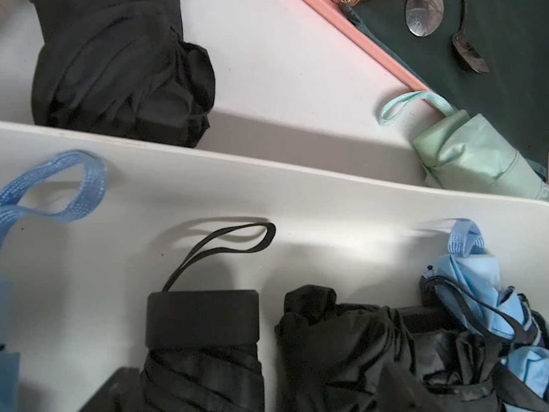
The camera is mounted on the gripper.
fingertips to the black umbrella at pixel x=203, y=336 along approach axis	4 centimeters
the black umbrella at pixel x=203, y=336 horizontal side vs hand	left
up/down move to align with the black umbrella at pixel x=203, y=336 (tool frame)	down: 4 centimeters
